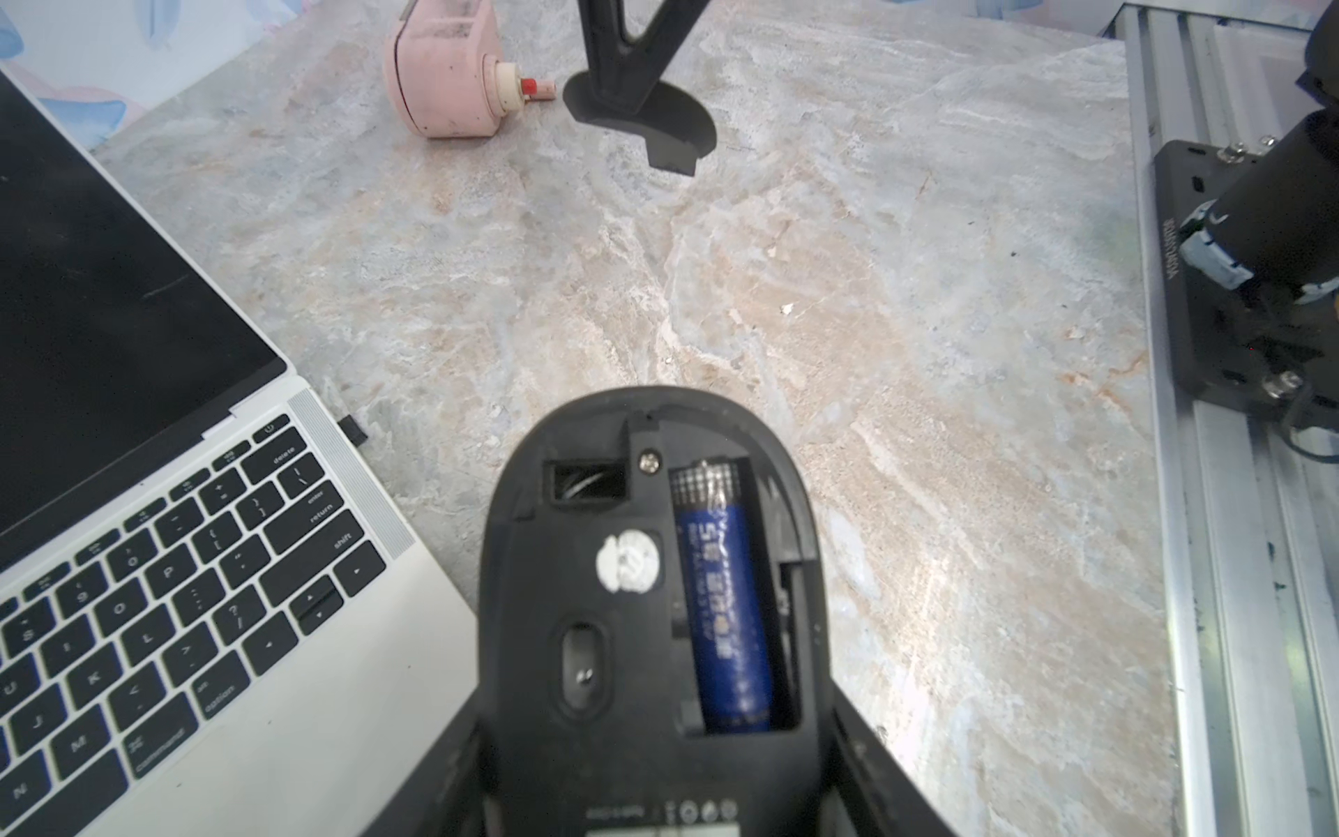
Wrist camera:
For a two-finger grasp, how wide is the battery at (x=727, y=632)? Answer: About 0.011 m.
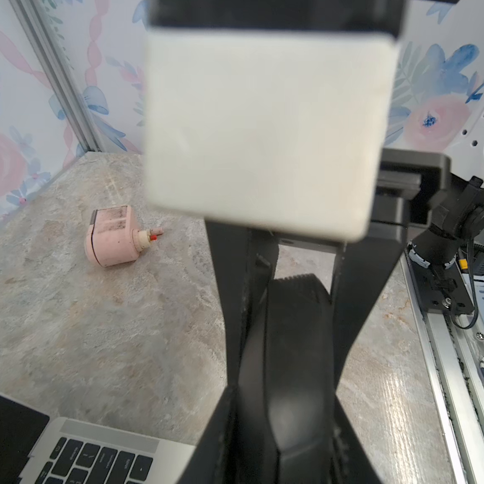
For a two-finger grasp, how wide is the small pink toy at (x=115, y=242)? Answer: About 0.120 m.
